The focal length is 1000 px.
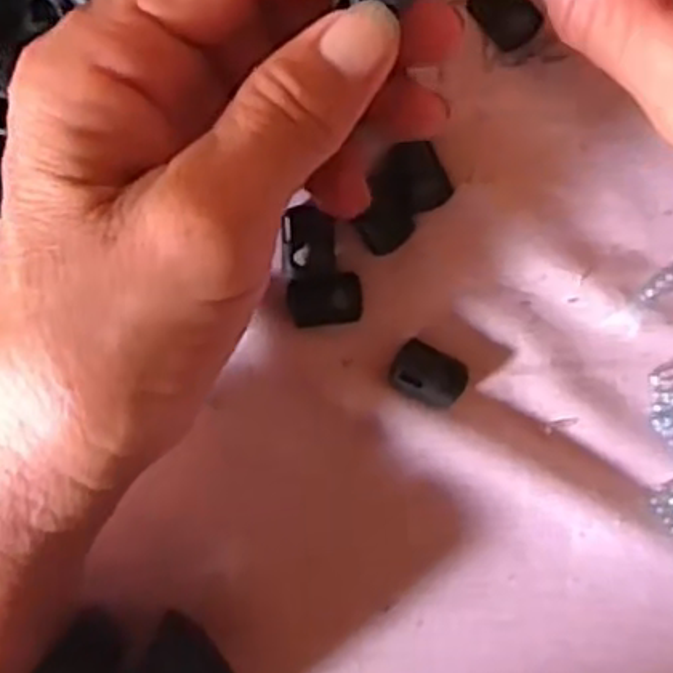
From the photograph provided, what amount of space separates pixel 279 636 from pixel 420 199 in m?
0.132

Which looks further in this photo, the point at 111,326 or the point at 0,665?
the point at 0,665

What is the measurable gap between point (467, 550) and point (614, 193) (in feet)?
0.359

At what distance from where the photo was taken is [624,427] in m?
0.280

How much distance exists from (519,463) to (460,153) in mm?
88

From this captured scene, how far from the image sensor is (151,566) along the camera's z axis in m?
0.287

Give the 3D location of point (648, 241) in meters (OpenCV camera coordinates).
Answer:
(0.088, -0.027, 0.273)

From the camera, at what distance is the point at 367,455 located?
28.2cm

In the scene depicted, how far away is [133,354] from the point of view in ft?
0.631

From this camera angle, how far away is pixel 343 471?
0.934ft

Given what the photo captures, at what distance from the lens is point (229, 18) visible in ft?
0.686

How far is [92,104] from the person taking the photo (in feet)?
0.645

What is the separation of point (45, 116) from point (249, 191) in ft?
0.137

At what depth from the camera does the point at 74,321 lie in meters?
0.191

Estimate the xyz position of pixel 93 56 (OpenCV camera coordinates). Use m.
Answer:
(-0.047, -0.055, 0.197)

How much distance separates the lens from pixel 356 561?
292 millimetres

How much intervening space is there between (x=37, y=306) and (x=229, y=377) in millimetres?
92

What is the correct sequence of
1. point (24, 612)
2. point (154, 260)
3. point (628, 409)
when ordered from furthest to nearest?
point (628, 409) > point (24, 612) > point (154, 260)

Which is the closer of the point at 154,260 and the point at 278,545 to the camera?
the point at 154,260

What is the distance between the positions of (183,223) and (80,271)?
21mm

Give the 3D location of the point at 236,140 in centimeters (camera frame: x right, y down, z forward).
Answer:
(-2.0, -3.9, 19.8)

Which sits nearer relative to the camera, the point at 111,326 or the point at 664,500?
the point at 111,326

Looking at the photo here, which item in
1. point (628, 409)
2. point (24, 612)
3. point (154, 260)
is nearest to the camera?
point (154, 260)
